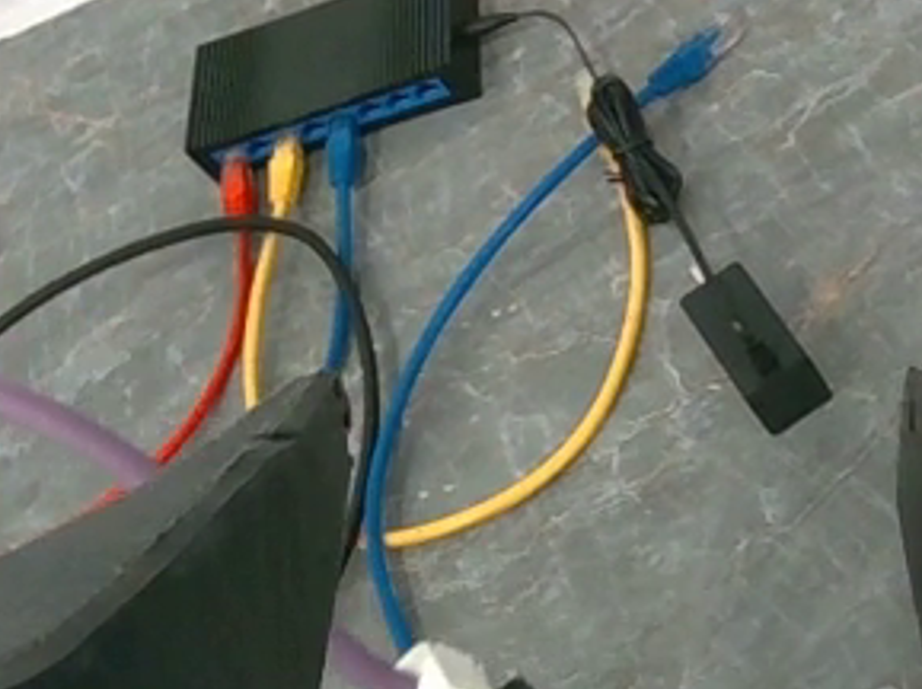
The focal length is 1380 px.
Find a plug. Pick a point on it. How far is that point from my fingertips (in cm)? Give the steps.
Where the fingertips would meet: pixel (624, 403), depth ≈ 14.9 cm
Plug: pixel (757, 352), depth ≈ 45.2 cm
Ahead = object depth − fingertip depth = 45.2 − 14.9 = 30.3 cm
Right of the fingertips ≈ 4.1 cm
Down from the fingertips ≈ 1.8 cm
Straight-line distance = √(ahead² + right² + down²) = √(30.3² + 4.1² + 1.8²) = 30.6 cm
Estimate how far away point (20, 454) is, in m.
0.62
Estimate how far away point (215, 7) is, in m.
0.72
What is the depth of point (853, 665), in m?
0.43
